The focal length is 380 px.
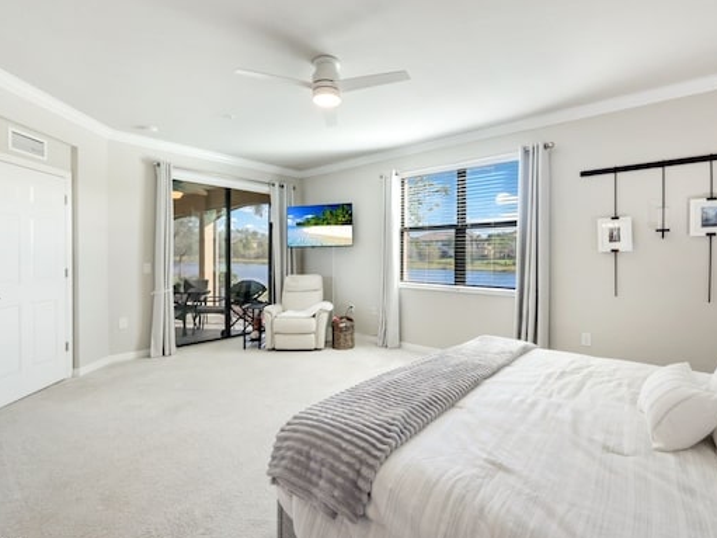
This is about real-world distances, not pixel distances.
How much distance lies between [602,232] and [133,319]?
527 centimetres

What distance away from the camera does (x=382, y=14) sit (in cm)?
220

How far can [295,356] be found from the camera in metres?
4.79

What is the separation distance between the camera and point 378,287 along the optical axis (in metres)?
5.39

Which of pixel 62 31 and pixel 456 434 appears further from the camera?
pixel 62 31

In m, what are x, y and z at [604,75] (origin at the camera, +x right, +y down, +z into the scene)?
(1.94, -1.53, 2.83)

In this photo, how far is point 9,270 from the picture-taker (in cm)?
338

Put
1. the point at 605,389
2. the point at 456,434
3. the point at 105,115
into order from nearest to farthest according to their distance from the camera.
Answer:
the point at 456,434 → the point at 605,389 → the point at 105,115

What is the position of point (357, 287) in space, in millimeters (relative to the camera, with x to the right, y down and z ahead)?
(-1, 270, 5679)

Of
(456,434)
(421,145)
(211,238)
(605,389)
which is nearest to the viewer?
(456,434)

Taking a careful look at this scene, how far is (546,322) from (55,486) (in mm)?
3894

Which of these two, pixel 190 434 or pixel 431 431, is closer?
pixel 431 431

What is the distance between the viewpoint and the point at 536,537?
890 mm

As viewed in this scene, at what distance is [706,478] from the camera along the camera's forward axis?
106 centimetres

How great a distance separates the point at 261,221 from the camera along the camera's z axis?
6.17 metres

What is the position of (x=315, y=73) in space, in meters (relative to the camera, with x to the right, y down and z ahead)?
(-0.30, -1.40, 2.69)

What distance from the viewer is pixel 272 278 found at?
614 cm

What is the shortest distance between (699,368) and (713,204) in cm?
135

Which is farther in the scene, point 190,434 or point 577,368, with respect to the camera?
point 190,434

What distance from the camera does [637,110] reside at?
3.18 meters

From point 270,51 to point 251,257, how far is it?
385 cm

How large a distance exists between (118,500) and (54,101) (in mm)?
3533

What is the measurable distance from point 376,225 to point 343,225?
53cm
